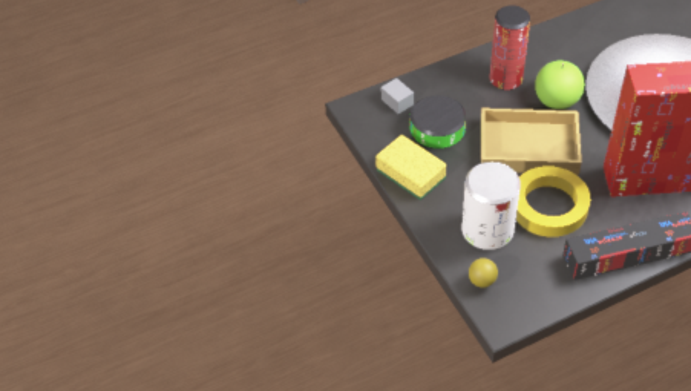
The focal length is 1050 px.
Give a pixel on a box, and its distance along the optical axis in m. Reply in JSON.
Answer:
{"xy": [630, 246], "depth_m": 1.415}

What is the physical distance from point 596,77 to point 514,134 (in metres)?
0.18

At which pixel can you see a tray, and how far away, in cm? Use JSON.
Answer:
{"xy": [530, 138], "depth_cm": 159.7}

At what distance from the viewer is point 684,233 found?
4.674ft

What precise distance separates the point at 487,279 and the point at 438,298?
1140mm

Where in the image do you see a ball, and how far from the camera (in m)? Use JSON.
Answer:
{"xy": [483, 273], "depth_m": 1.403}

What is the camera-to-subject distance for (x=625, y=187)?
150.7cm

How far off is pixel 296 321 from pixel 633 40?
1.14m

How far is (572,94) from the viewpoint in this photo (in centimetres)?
159.2

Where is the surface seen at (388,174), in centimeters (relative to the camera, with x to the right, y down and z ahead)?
(6.4, -3.2, 155.4)

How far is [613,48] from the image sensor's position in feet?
5.57

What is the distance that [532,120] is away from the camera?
1.61m

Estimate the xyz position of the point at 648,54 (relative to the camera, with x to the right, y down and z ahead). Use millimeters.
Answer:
(494, -230, 1695)

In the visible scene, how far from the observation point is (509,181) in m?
1.41

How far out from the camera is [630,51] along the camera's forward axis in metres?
1.70

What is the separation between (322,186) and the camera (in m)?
2.78
